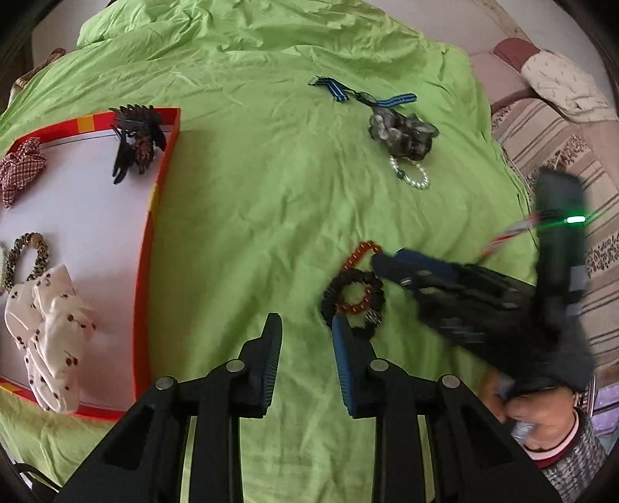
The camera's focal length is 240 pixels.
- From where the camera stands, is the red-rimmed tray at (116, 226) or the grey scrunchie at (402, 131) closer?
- the red-rimmed tray
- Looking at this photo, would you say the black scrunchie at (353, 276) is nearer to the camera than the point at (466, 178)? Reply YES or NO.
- YES
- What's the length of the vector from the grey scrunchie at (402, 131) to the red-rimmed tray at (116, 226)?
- approximately 32.4 cm
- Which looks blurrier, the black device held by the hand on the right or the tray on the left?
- The black device on the right
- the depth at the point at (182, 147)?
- approximately 19.0 cm
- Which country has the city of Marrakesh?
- Morocco
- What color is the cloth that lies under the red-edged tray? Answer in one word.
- Green
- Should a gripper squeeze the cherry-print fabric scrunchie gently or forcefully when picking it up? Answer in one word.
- Gently
